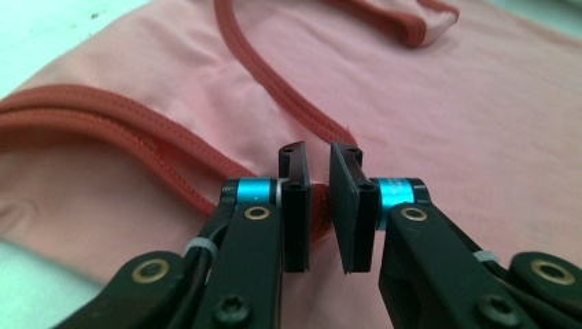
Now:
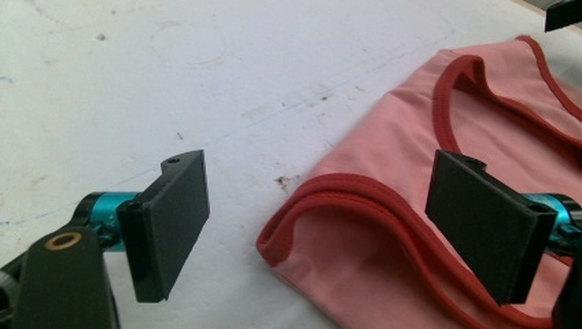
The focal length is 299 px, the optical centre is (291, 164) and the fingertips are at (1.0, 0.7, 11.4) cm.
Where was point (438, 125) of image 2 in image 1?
[220, 16]
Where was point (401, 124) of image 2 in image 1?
[168, 22]
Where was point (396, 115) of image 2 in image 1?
[163, 14]
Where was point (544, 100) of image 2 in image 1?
out of view
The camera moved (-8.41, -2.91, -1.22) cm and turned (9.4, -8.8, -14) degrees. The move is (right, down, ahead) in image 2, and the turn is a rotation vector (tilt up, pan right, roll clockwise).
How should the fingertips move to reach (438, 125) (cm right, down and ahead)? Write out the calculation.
In image 1: (220, 16)
Lens distortion: small
Corrected for the turn = (220, 16) rotated by (-9.4, 8.8, 14) degrees = (299, 68)
Disparity in x = 299 − 438 = -139 px
Pixels from centre = 299 − 291 = 8 px
Depth = (focal length × move right − pixels from centre × move ahead) ÷ disparity = (299 × (-8.41) − 8 × (-1.22)) ÷ (-139) = (-2514.59 − (-9.76)) ÷ (-139) = -2504.83 ÷ (-139) = 18.0 cm
Right of the camera = (x − centre x) × depth ÷ focal length = (438 − 291) × 18.0 ÷ 299 = 8.8 cm
Down from the camera = (y − centre y) × depth ÷ focal length = (125 − 164) × 18.0 ÷ 299 = -2.3 cm
From the fingertips = (right, down, depth) − fingertips = (8.8, -2.3, 18.0) − (1.0, 0.7, 11.4) = (7.8, -3.0, 6.6) cm
Between the fingers? no
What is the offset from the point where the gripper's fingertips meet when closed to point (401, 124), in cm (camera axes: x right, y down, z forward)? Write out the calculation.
In image 1: (168, 22)
Lens distortion: small
Corrected for the turn = (168, 22) rotated by (-9.4, 8.8, 14) degrees = (252, 65)
Disparity in x = 252 − 401 = -149 px
Pixels from centre = 252 − 291 = -39 px
Depth = (focal length × move right − pixels from centre × move ahead) ÷ disparity = (299 × (-8.41) − (-39) × (-1.22)) ÷ (-149) = (-2514.59 − 47.58) ÷ (-149) = -2562.17 ÷ (-149) = 17.2 cm
Right of the camera = (x − centre x) × depth ÷ focal length = (401 − 291) × 17.2 ÷ 299 = 6.3 cm
Down from the camera = (y − centre y) × depth ÷ focal length = (124 − 164) × 17.2 ÷ 299 = -2.3 cm
From the fingertips = (right, down, depth) − fingertips = (6.3, -2.3, 17.2) − (1.0, 0.7, 11.4) = (5.3, -3.0, 5.8) cm
Between the fingers? no
